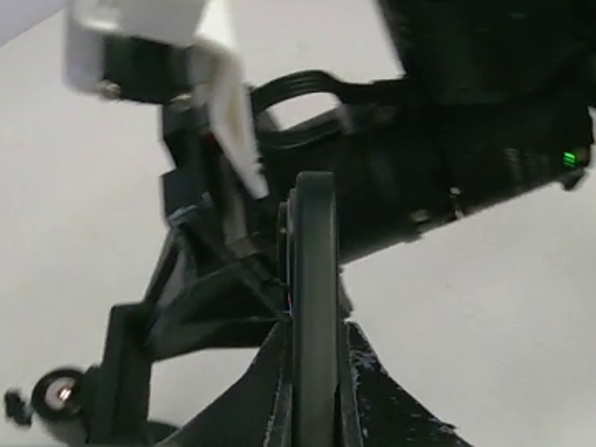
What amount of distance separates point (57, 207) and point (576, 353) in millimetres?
446

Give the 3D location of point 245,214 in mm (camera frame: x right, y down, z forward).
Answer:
(-17, -3, 212)

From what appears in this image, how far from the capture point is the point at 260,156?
223mm

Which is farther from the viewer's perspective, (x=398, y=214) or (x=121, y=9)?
(x=398, y=214)

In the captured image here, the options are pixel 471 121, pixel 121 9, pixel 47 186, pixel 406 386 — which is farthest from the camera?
pixel 47 186

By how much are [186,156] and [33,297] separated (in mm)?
341

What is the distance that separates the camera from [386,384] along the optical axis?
0.336 feet

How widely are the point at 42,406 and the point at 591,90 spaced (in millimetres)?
249

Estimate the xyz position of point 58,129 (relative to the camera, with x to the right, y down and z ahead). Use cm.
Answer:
(-22.5, -8.7, 62.7)

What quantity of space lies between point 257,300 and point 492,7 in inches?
5.64

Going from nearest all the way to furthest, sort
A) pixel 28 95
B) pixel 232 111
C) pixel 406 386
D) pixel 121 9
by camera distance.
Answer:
1. pixel 121 9
2. pixel 232 111
3. pixel 406 386
4. pixel 28 95

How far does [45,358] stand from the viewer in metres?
0.478

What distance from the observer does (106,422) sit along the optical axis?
10.47 inches

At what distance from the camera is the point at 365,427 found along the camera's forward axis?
0.085m

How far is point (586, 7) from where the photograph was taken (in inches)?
7.24

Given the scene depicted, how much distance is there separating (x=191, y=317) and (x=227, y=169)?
8.7 cm

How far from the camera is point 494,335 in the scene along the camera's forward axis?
1.640 feet

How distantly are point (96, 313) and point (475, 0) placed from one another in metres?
0.410

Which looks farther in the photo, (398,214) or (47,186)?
(47,186)

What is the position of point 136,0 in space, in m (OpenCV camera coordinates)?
(-0.040, -0.056, 0.168)

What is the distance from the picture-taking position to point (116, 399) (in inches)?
10.63

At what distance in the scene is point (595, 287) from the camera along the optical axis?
53.0cm

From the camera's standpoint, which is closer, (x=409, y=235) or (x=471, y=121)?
(x=471, y=121)
